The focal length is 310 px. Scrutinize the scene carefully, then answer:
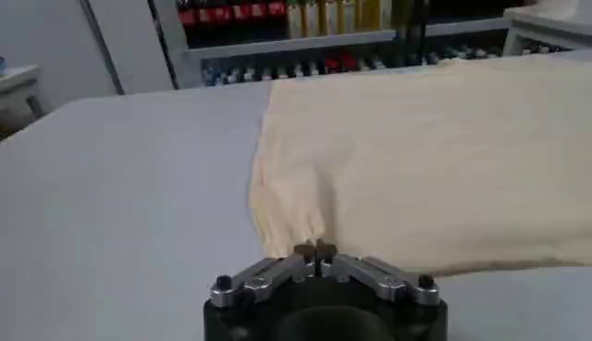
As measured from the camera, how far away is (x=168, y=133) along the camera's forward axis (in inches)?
16.92

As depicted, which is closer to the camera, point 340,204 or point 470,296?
point 470,296

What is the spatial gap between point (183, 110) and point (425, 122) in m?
0.37

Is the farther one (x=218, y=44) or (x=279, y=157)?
(x=218, y=44)

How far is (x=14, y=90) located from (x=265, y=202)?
101.7 centimetres

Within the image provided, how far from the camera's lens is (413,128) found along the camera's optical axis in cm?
37.8

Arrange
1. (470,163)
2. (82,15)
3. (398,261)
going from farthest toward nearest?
(82,15) > (470,163) > (398,261)

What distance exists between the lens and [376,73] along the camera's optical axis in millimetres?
568

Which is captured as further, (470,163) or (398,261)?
(470,163)

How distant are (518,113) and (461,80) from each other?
0.14 m

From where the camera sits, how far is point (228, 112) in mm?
477

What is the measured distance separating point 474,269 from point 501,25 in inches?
53.00

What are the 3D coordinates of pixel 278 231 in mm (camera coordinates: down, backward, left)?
(46, -247, 15)

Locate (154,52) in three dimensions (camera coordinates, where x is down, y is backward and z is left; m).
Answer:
(-0.742, -1.845, 0.870)

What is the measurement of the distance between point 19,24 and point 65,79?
329mm

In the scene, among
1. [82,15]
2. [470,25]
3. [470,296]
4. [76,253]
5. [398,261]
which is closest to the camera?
[470,296]

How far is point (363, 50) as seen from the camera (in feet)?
4.77

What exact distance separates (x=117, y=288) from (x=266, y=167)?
17.1cm

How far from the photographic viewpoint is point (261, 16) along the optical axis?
1204mm

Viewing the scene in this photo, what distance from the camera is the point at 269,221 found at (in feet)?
0.85

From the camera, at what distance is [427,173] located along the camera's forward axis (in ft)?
0.97

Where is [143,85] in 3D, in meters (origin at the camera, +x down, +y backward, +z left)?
(-0.571, -1.953, 0.986)

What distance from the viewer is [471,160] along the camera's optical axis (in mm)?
310
